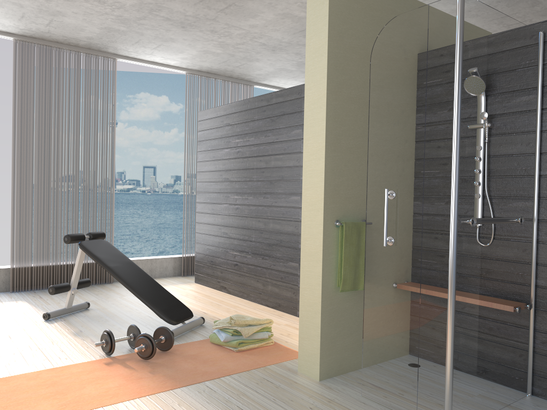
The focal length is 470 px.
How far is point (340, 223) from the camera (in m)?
2.941
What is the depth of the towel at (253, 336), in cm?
358.6
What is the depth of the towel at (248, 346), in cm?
356.8
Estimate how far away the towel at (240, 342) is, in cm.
356.2
